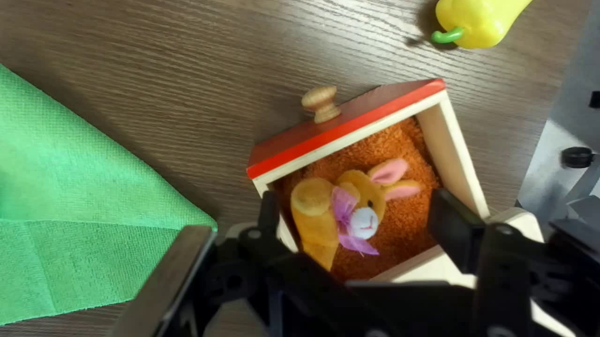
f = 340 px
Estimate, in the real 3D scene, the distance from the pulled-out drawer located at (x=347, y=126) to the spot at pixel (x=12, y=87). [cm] 22.4
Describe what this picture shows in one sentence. A plush bunny with a purple ribbon lies on fuzzy orange-brown material in a small wooden drawer with a red front, on a dark wood surface with a green cloth and a yellow pepper-like object nearby, and black gripper parts in the foreground.
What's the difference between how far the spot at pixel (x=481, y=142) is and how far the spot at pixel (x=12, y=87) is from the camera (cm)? 7.5
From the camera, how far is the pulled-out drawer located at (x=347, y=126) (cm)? 18.8
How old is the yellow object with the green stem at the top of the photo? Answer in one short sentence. I can't tell its age from the photo.
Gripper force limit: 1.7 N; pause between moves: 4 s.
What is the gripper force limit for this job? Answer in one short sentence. The gripper force limit is 1.7 N.
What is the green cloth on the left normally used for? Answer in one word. Cleaning
